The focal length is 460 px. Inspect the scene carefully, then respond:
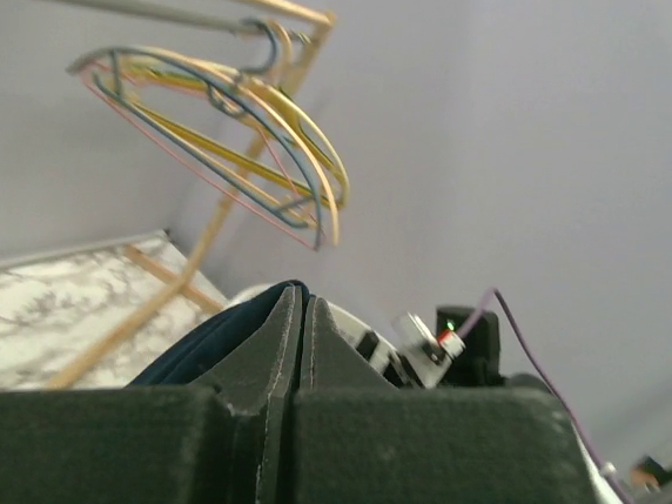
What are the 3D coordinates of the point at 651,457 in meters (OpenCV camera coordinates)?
(0.527, 0.343, 0.769)

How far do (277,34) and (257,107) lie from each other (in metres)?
0.092

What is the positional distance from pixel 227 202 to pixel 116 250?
284mm

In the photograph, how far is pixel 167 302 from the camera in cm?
91.0

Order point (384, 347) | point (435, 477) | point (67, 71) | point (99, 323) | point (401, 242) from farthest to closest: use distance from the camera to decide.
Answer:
point (401, 242) → point (99, 323) → point (67, 71) → point (384, 347) → point (435, 477)

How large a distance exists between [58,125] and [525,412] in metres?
0.819

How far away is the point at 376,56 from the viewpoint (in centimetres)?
84.2

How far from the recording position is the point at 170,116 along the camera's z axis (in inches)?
32.78

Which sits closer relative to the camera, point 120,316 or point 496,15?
point 496,15

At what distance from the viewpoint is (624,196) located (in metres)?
0.724

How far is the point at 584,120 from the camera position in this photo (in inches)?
28.74

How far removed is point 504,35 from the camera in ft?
2.472

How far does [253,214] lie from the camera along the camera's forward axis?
1014 mm

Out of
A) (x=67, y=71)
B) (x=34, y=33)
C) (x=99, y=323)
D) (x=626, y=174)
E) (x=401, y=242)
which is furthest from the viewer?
(x=401, y=242)

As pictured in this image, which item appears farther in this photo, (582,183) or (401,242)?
(401,242)

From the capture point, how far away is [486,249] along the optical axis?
82.3 centimetres

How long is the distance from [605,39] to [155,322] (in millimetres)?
891

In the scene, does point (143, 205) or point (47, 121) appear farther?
point (143, 205)

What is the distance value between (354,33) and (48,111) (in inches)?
20.99

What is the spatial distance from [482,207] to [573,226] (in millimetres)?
150

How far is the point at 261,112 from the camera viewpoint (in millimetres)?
576

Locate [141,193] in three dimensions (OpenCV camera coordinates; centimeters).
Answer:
(-40.3, -12.2, 94.3)

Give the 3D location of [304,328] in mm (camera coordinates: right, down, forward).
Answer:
(-8, 19, 113)
